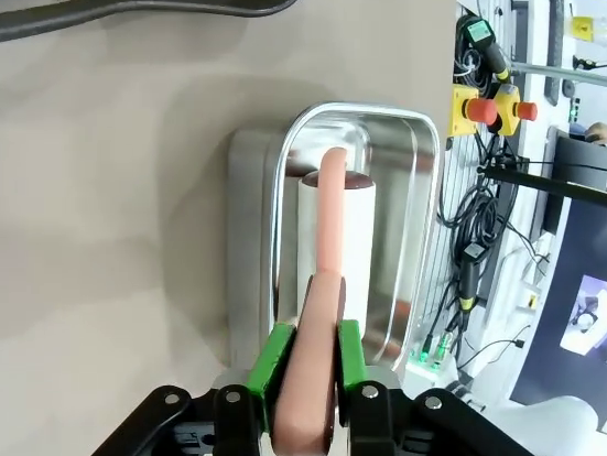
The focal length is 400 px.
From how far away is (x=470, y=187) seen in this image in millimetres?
739

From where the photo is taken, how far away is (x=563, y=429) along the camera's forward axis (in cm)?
46.1

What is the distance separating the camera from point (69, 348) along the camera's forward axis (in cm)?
16.6

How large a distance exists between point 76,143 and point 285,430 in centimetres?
13.8

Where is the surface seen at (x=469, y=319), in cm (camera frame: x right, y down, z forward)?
(40.6, 22.3, 90.3)

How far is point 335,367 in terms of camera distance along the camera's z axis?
0.421ft

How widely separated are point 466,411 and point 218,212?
0.508ft

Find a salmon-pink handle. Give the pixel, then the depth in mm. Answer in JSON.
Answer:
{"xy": [325, 234], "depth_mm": 187}

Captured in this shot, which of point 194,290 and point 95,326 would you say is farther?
point 194,290

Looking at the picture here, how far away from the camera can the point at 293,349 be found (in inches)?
5.29

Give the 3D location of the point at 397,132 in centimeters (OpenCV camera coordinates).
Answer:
(5.8, -5.9, 23.9)

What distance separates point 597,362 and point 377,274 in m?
0.91

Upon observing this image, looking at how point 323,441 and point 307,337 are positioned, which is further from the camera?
point 307,337

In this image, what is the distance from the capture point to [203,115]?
0.612 feet

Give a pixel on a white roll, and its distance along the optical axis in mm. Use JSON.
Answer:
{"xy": [362, 234], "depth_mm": 215}

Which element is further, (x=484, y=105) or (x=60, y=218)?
(x=484, y=105)

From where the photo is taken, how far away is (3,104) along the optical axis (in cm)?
12.2

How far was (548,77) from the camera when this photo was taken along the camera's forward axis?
2.786 ft

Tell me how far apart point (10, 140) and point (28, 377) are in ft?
0.37
